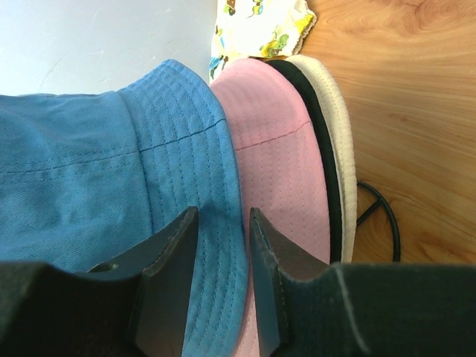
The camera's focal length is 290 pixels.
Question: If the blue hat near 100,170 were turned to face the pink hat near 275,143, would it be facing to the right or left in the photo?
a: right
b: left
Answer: a

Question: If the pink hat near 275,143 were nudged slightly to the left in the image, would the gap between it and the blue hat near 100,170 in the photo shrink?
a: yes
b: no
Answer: a

